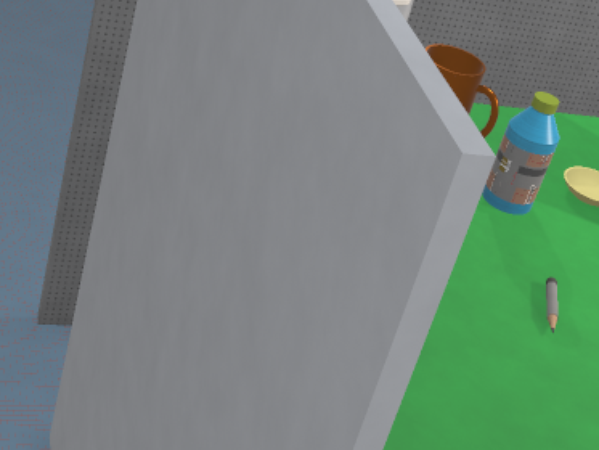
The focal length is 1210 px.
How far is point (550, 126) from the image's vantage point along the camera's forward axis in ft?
4.53

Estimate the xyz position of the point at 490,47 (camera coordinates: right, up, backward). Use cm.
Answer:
(31.0, 28.8, -193.8)

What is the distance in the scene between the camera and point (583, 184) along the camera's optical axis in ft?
5.03

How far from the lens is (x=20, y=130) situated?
2530 mm

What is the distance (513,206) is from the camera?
4.676 feet

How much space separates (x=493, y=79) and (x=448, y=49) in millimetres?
485

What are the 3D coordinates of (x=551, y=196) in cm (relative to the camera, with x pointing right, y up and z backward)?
(31.5, 3.5, -149.2)

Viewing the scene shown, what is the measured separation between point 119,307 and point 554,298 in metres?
0.51

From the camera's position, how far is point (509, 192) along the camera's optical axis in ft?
4.64

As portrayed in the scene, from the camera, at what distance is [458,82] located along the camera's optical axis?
4.770 feet

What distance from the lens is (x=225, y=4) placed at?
1.09 metres

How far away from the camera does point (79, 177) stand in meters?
1.91

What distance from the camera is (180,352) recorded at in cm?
115.3

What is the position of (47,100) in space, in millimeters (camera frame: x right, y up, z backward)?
(-543, 270, -2657)
